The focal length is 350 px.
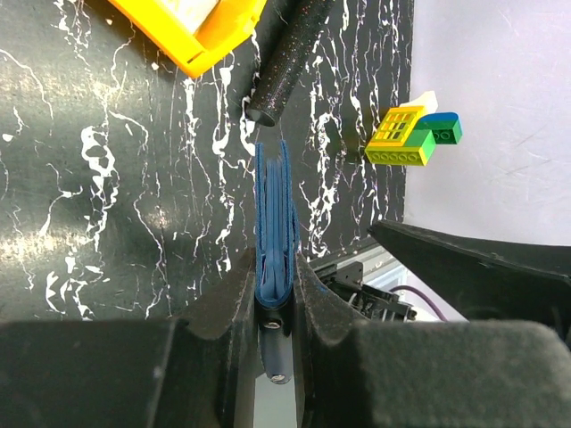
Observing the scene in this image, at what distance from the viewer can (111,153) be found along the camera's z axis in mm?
311

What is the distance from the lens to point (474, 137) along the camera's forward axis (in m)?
0.619

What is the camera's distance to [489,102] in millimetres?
593

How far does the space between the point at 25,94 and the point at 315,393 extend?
0.307 meters

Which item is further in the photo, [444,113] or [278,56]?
[444,113]

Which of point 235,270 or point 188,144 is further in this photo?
point 188,144

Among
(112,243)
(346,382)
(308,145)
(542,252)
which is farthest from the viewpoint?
(308,145)

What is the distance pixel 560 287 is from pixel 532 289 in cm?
1.1

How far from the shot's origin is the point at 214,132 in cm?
38.0

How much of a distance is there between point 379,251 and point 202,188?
413 mm

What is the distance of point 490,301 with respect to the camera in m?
0.163

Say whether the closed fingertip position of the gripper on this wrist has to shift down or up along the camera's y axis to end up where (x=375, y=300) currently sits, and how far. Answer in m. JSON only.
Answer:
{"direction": "down", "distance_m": 0.093}

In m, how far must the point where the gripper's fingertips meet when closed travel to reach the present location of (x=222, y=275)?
0.282

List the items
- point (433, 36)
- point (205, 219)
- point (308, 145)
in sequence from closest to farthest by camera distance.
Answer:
1. point (205, 219)
2. point (308, 145)
3. point (433, 36)

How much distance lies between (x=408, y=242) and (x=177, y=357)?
0.506 feet

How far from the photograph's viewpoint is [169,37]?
29.2 centimetres

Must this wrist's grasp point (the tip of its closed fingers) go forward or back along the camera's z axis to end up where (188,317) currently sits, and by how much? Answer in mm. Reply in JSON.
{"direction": "back", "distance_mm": 73}

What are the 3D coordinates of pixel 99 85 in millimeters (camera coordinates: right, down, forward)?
(-153, -112, 295)

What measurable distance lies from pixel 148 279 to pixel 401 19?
588mm

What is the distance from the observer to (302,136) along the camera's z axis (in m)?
0.476

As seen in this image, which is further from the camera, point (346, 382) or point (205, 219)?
point (205, 219)

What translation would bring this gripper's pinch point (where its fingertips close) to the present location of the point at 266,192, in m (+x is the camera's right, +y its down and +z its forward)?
(-0.003, -0.027, -0.017)

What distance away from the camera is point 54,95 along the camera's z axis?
274mm

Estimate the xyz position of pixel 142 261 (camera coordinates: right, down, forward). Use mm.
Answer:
(-136, 45, 347)

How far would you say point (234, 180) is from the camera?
16.09 inches

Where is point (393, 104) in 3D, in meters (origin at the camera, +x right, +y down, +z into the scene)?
(0.205, -0.202, 0.625)

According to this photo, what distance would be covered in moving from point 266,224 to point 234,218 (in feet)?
0.973
